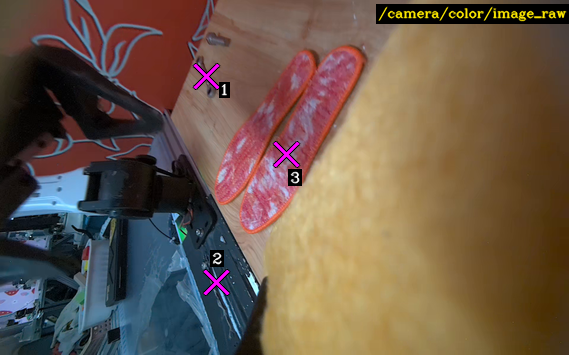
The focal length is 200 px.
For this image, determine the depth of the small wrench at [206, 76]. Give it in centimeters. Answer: 42.7 centimeters
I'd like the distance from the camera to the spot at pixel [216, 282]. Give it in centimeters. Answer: 30.5 centimeters
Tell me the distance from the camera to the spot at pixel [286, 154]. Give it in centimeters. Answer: 24.9 centimeters
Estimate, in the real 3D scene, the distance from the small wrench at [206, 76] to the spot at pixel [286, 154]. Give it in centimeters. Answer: 29.6 centimeters
